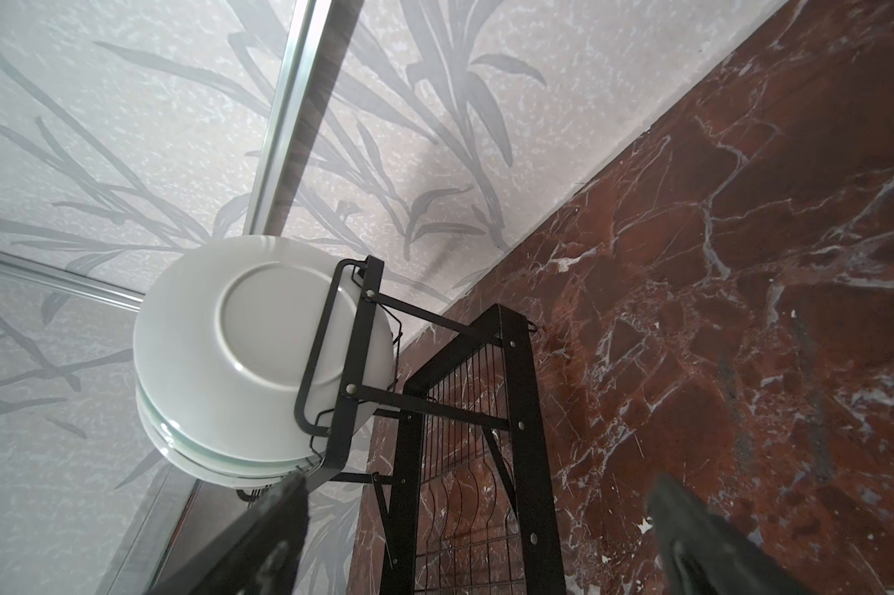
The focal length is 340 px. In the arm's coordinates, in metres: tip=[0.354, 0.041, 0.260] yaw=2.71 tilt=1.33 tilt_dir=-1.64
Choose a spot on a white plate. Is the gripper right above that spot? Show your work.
White plate: pixel (228, 317)
Spot straight below the gripper: (814, 547)
Error right in the picture ≈ -0.199 m
Error up in the picture ≈ 0.128 m
Picture right, in the arm's axes = (cos(yaw), sin(yaw)) = (cos(2.71), sin(2.71)) = (-0.908, 0.418)
Picture up, in the arm's axes = (-sin(yaw), cos(yaw)) = (-0.418, -0.908)
Move = error right × picture right + error up × picture up = -0.199 × (-0.908, 0.418) + 0.128 × (-0.418, -0.908) = (0.127, -0.199) m
New position = tip + move = (0.354, 0.041) + (0.127, -0.199) = (0.481, -0.158) m
Distance to move = √(0.127² + (-0.199)²) = 0.236 m
Lined up (within 0.02 m)? 0.236 ≥ 0.02, so no
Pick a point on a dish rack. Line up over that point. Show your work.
Dish rack: pixel (468, 513)
Spot straight below the gripper: (814, 547)
Error right in the picture ≈ -0.367 m
Error up in the picture ≈ 0.056 m
Picture right, in the arm's axes = (cos(yaw), sin(yaw)) = (cos(2.71), sin(2.71)) = (-0.908, 0.418)
Picture up, in the arm's axes = (-sin(yaw), cos(yaw)) = (-0.418, -0.908)
Move = error right × picture right + error up × picture up = -0.367 × (-0.908, 0.418) + 0.056 × (-0.418, -0.908) = (0.310, -0.204) m
New position = tip + move = (0.354, 0.041) + (0.310, -0.204) = (0.664, -0.163) m
Distance to move = √(0.310² + (-0.204)²) = 0.371 m
Lined up to begin with (within 0.02 m)? 0.371 ≥ 0.02, so no
